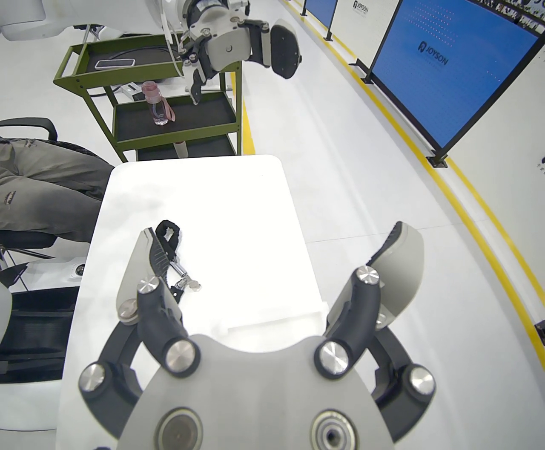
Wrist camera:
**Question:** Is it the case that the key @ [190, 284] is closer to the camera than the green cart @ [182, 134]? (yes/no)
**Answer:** Yes

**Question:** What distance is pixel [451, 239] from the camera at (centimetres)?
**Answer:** 137.1 centimetres

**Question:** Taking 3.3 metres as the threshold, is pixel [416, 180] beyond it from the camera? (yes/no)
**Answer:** No

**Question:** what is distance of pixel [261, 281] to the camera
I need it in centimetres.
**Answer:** 52.9 centimetres

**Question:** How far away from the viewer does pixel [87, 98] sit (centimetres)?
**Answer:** 76.6 centimetres

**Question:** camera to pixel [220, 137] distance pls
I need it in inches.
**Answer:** 54.4 inches

